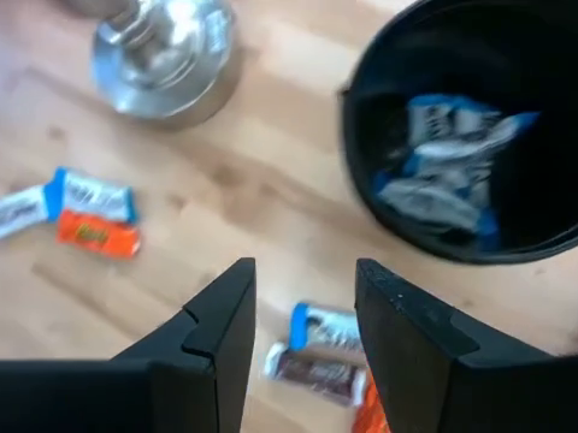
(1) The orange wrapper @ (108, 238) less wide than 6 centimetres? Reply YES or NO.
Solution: YES
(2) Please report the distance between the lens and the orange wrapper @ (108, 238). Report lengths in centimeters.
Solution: 33.9
